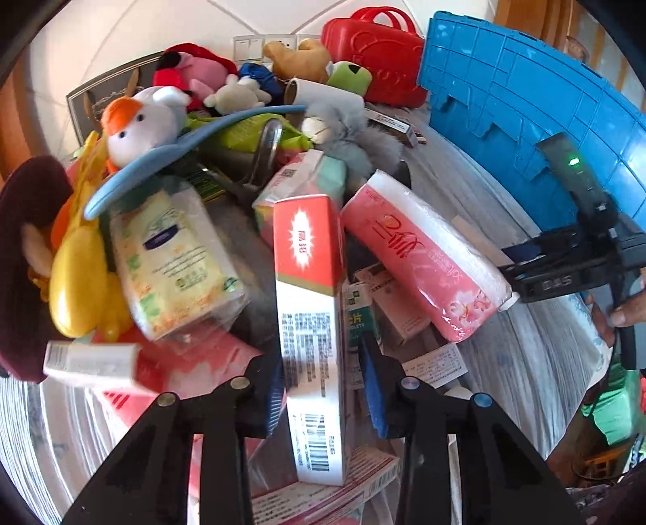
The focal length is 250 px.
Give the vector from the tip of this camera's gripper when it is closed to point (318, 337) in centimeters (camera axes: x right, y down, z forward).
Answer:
(-0.1, -1.2, -4.4)

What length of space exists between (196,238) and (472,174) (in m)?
0.442

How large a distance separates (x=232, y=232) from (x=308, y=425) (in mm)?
114

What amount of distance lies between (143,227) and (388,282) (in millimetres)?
159

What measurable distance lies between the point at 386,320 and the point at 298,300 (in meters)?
0.094

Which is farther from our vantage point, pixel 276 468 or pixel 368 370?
pixel 276 468

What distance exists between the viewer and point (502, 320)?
20.1 cm

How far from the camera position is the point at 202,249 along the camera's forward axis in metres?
0.102

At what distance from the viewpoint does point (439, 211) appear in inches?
11.14

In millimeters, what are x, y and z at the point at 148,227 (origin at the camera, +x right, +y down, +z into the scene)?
(-83, -22, 97)

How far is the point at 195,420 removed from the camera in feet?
0.199

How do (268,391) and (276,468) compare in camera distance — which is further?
(276,468)

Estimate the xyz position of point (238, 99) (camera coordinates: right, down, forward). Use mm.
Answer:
(-90, -189, 210)

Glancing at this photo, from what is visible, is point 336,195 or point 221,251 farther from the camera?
point 336,195

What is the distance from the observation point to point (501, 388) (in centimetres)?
16.1

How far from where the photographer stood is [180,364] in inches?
3.95

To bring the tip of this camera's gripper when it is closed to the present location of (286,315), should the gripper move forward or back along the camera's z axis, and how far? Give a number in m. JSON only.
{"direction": "back", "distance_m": 0.042}

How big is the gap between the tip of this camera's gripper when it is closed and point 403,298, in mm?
71

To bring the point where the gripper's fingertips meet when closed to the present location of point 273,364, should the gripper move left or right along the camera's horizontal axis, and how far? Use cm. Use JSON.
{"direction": "left", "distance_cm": 1.8}

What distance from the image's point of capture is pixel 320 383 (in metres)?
0.087

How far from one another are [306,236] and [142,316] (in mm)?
81

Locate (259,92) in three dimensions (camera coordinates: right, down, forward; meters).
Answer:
(-0.074, -0.212, 0.227)

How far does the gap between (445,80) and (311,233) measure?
1.611 ft

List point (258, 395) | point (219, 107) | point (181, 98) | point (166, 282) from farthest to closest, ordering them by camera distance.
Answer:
point (219, 107) > point (181, 98) > point (166, 282) > point (258, 395)

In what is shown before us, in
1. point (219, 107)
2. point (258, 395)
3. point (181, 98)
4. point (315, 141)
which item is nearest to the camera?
point (258, 395)

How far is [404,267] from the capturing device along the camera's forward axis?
141 mm

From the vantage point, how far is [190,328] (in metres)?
0.098
